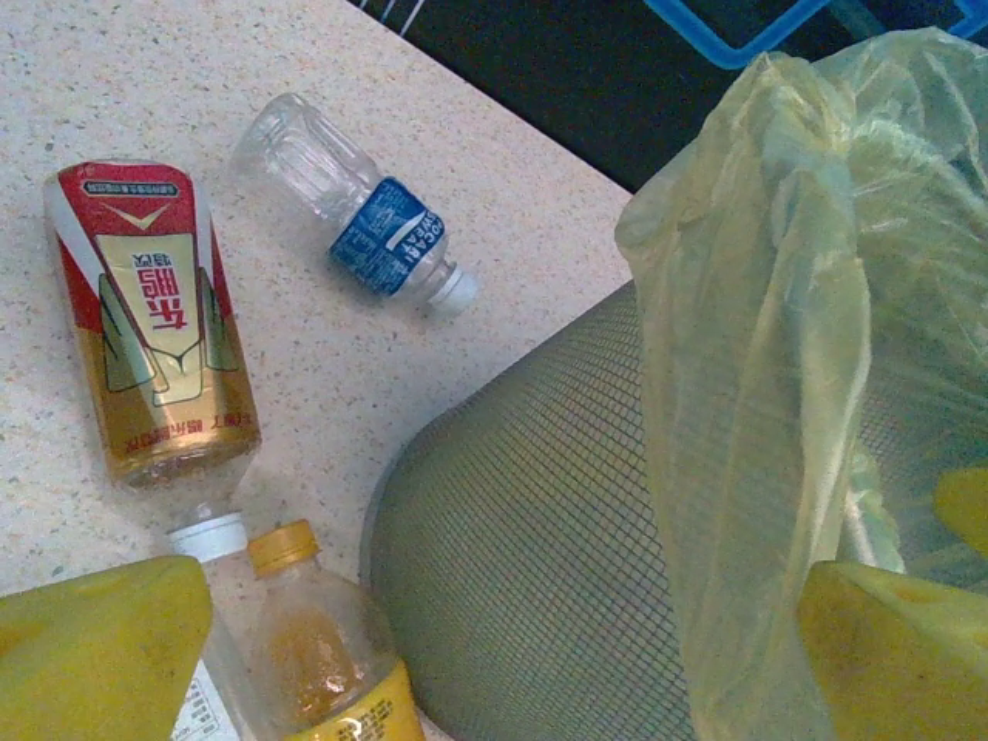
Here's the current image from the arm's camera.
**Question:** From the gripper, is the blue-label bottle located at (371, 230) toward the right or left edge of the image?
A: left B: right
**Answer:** A: left

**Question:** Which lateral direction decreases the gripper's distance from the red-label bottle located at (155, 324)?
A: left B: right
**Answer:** A: left

